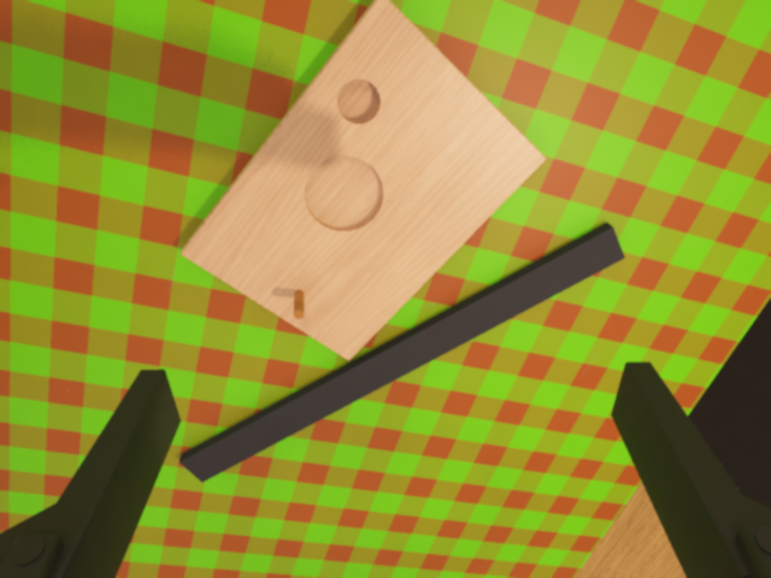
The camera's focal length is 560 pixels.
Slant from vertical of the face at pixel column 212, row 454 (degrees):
90
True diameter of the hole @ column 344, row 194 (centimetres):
3.3
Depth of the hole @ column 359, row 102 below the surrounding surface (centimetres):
0.6
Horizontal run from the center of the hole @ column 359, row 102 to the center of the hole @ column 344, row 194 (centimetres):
3.8
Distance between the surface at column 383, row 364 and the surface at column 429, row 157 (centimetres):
10.6
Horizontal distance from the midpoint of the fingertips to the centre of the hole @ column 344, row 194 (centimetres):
0.7
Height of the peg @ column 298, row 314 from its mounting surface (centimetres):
1.8
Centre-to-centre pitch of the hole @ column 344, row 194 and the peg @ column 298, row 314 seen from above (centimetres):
5.1
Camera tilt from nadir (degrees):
30
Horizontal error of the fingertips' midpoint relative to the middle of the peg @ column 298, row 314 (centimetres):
4.8
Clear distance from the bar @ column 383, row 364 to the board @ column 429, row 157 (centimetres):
0.6
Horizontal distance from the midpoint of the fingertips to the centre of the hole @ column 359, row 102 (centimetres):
4.3
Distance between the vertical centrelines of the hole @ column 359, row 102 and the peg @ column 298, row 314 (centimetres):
8.7
